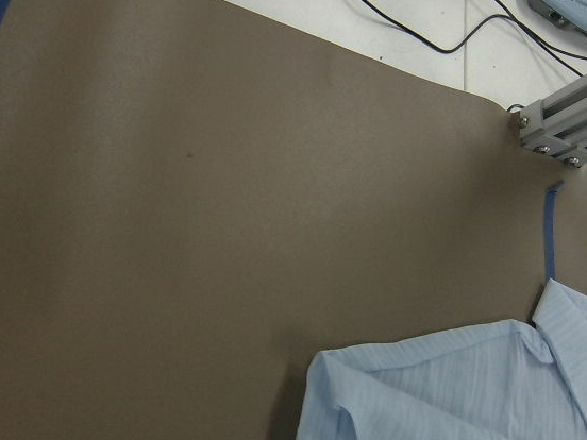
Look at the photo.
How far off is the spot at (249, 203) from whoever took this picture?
29.4 centimetres from the camera.

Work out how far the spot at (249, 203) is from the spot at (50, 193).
Straight line: 10.7 centimetres.

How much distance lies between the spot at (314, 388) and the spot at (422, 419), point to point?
It comes to 6.8 centimetres.

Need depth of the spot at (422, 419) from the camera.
That's 29.0 centimetres.

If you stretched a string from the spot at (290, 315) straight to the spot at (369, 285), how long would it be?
I'd say 5.7 centimetres.

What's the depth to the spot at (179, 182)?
The spot at (179, 182) sits about 28.1 centimetres away.

